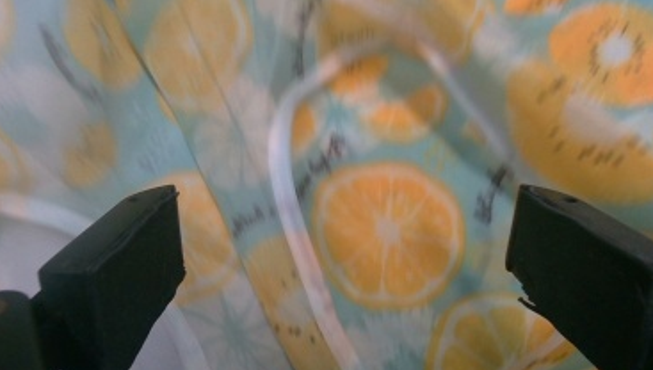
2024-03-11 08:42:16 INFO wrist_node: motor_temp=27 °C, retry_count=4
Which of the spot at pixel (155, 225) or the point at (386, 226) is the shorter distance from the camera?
The spot at pixel (155, 225).

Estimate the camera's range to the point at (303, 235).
Approx. 5.4 inches.

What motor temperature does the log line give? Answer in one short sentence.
The log line gives a motor temperature of 27 °C.

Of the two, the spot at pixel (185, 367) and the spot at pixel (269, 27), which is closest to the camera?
The spot at pixel (185, 367).

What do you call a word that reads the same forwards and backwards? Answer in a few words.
It's called a palindrome.

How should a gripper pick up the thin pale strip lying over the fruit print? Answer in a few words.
Pinch it gently and lift slowly.

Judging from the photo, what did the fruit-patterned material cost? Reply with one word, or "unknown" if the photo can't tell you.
Unknown

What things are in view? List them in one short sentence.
There are two dark gripper fingers, a fruit-patterned surface, a thin pale curved strip and a whitish area at the lower left.

